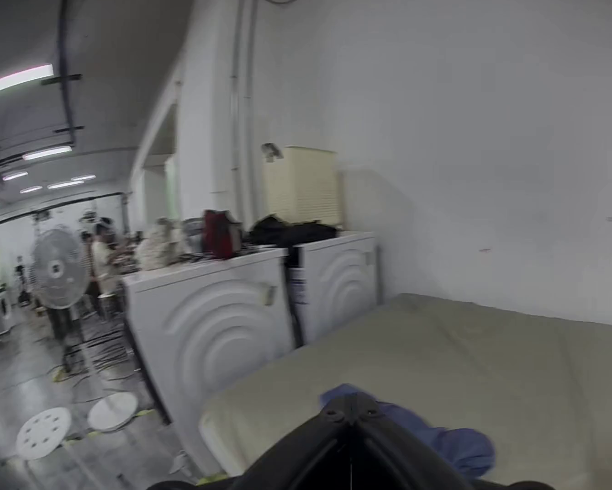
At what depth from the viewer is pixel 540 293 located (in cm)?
86.6

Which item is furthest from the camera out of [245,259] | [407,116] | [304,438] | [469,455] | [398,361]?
[407,116]

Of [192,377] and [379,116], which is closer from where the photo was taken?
[192,377]

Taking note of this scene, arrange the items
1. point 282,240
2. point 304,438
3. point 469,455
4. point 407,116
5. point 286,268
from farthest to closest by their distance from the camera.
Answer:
1. point 407,116
2. point 282,240
3. point 286,268
4. point 469,455
5. point 304,438

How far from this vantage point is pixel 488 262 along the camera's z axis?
108.6cm

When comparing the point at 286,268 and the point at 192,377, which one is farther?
the point at 286,268

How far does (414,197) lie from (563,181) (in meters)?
0.82

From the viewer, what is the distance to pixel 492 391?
1.487 ft

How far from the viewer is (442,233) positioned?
50.24 inches

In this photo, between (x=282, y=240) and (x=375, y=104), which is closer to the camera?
(x=282, y=240)

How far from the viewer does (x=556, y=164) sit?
769mm

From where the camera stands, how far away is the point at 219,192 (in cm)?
182.0

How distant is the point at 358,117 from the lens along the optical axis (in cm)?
161.7

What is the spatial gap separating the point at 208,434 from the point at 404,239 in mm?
1374

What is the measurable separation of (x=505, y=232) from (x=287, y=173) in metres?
1.19

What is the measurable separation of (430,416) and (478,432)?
0.393 feet

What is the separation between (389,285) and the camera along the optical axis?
139.2 cm

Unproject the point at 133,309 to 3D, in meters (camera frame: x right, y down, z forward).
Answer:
(-0.488, 0.157, 0.615)

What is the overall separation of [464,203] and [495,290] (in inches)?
18.91

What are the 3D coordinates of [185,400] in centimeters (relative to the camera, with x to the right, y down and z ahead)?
(-40.4, 46.7, 67.3)

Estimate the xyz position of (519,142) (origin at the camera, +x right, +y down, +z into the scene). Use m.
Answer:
(0.975, -0.541, 0.894)

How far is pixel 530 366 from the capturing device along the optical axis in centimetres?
49.4

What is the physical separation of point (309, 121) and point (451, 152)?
1156 millimetres
